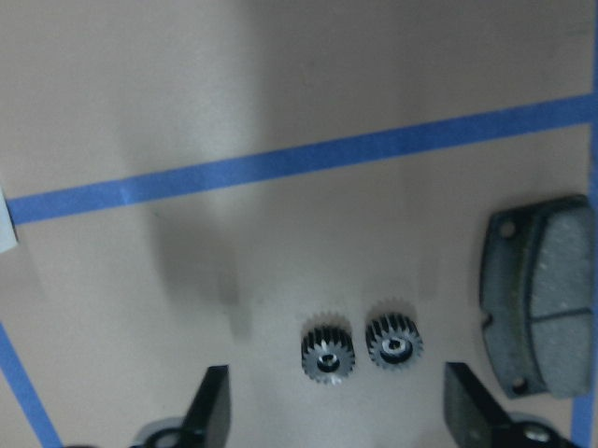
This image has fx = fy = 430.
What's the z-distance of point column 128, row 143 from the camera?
about 14.9 cm
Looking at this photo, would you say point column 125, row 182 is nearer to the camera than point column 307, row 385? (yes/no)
yes
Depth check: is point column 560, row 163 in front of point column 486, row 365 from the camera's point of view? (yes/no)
yes
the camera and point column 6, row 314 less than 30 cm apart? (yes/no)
yes
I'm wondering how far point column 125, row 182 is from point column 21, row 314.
about 7.3 cm
